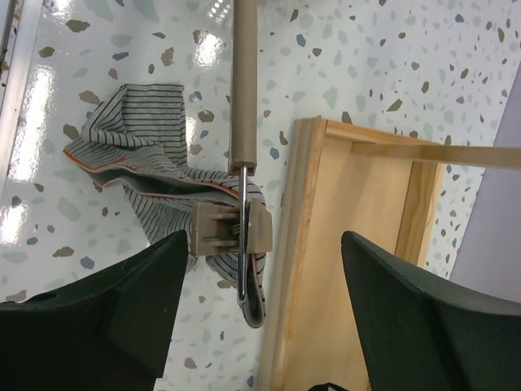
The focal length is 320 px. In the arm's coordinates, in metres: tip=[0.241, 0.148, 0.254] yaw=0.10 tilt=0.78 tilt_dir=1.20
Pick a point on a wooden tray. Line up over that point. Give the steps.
Wooden tray: at (348, 183)
Where the gripper would land: (177, 177)
Gap right in the image ≈ 0.241 m
Gap up in the image ≈ -0.021 m
Image right, in the arm's axes = (cos(yaw), sin(yaw)) = (cos(0.10), sin(0.10)) = (0.995, 0.100)
Image up, in the arm's axes = (-sin(yaw), cos(yaw)) = (-0.100, 0.995)
Move = gap right × image right + gap up × image up = 0.241 × (0.995, 0.100) + (-0.021) × (-0.100, 0.995) = (0.242, 0.003) m
Goal = tip + move = (0.241, 0.148) + (0.242, 0.003) = (0.483, 0.151) m
Distance to move = √(0.242² + 0.003²) = 0.242 m
Lined up before moving (within 0.02 m)? 0.242 ≥ 0.02, so no
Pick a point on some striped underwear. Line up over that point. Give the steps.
Striped underwear: at (131, 142)
Where the gripper would land: (177, 177)
Gap right in the image ≈ -0.047 m
Gap up in the image ≈ 0.041 m
Image right, in the arm's axes = (cos(yaw), sin(yaw)) = (cos(0.10), sin(0.10)) = (0.995, 0.100)
Image up, in the arm's axes = (-sin(yaw), cos(yaw)) = (-0.100, 0.995)
Move = gap right × image right + gap up × image up = -0.047 × (0.995, 0.100) + 0.041 × (-0.100, 0.995) = (-0.051, 0.036) m
Goal = tip + move = (0.241, 0.148) + (-0.051, 0.036) = (0.190, 0.184) m
Distance to move = √((-0.051)² + 0.036²) = 0.062 m
Lined up before moving (within 0.02 m)? 0.062 ≥ 0.02, so no
